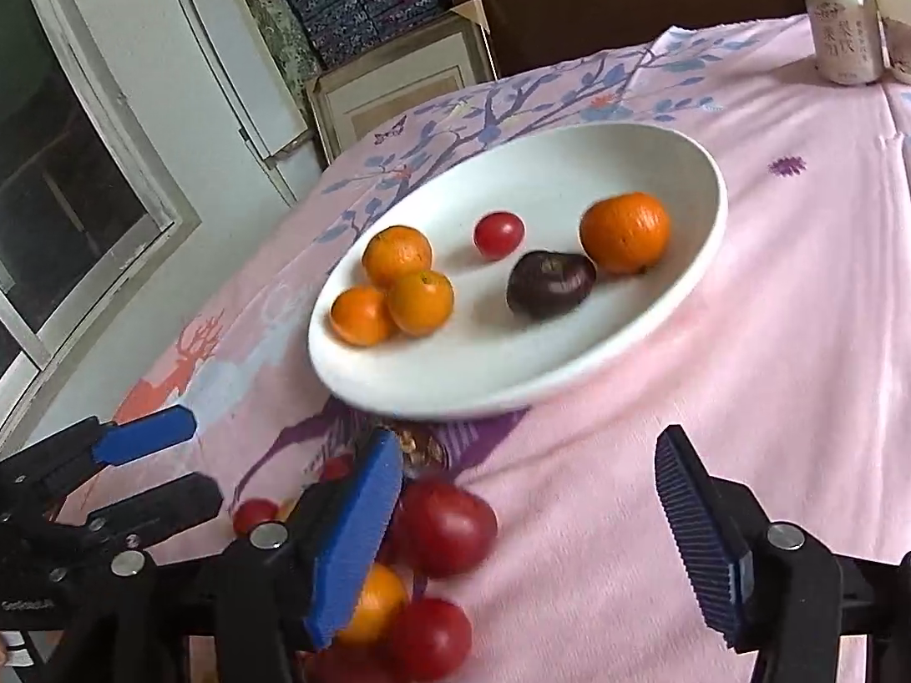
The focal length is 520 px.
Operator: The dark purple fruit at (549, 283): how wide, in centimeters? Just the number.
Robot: 4.4
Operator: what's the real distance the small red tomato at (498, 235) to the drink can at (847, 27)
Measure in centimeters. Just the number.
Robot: 33.3
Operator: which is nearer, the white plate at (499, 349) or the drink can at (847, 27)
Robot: white plate
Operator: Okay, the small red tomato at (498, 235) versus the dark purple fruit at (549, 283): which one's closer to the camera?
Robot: dark purple fruit
